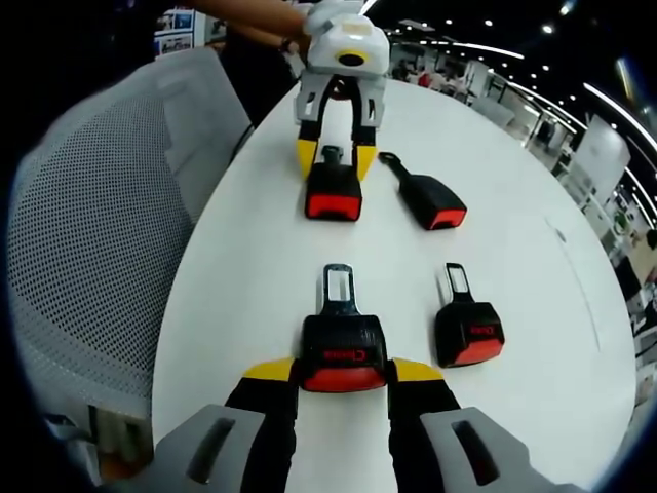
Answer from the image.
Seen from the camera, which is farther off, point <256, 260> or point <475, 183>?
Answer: point <475, 183>
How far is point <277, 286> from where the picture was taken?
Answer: roughly 162 mm
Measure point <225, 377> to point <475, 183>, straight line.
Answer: roughly 421 mm
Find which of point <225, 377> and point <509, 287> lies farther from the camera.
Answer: point <509, 287>
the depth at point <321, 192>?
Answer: roughly 182 mm
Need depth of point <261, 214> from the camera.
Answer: roughly 204 mm
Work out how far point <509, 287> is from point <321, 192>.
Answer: roughly 223 mm
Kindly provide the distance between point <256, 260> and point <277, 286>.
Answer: roughly 31 mm
